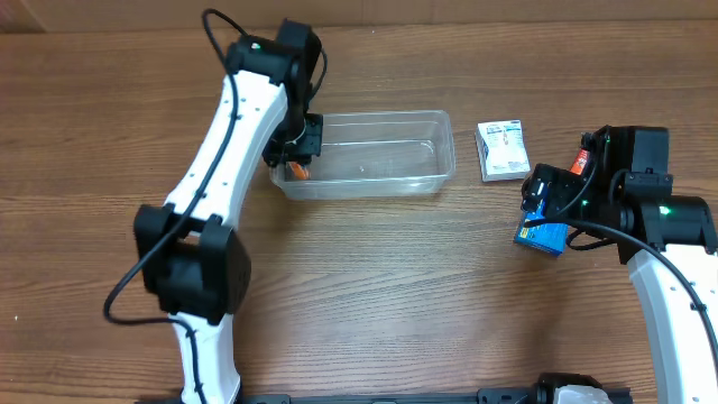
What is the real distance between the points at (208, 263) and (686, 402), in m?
0.419
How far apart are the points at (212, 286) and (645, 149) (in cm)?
46.1
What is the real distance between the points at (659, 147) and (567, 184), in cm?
13.8
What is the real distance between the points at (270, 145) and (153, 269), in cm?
28.3
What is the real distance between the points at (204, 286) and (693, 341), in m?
0.434
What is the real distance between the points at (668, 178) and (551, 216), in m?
0.152
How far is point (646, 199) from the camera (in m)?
0.494
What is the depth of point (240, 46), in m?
0.561
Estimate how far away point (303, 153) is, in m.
0.720
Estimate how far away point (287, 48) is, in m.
0.562
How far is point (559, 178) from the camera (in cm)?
65.7
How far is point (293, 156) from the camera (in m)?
0.727
